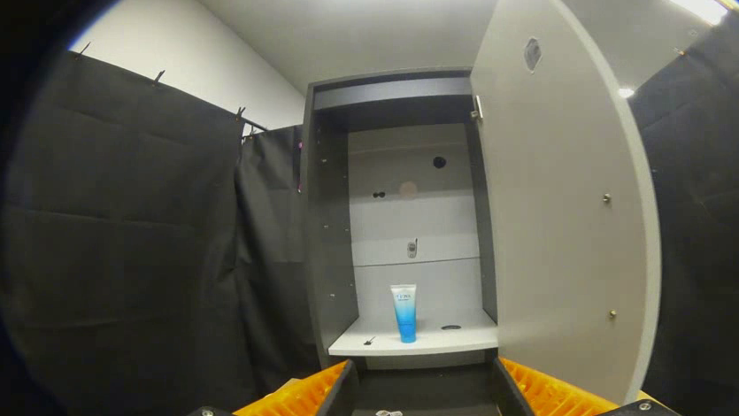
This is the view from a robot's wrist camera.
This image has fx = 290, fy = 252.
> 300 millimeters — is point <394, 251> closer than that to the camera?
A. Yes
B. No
B.
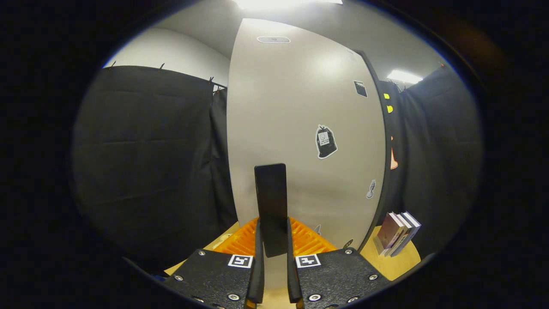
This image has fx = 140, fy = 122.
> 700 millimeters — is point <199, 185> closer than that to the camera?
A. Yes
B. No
B.
